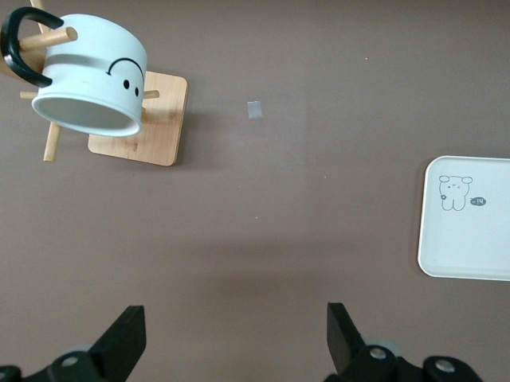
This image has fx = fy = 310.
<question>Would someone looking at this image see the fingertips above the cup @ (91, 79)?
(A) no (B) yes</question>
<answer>(A)</answer>
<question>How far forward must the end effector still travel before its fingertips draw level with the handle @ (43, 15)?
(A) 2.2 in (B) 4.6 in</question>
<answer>(B)</answer>
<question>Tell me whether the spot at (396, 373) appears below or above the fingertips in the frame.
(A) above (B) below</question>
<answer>(B)</answer>
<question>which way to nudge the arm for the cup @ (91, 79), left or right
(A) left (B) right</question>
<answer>(A)</answer>
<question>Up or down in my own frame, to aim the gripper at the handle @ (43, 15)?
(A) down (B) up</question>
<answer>(B)</answer>
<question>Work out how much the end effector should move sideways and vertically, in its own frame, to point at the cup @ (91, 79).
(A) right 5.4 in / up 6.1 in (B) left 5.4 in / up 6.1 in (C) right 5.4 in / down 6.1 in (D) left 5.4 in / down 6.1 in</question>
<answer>(B)</answer>
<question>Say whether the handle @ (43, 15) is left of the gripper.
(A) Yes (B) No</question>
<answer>(A)</answer>
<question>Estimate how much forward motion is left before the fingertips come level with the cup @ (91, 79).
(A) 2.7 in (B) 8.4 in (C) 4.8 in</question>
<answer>(C)</answer>
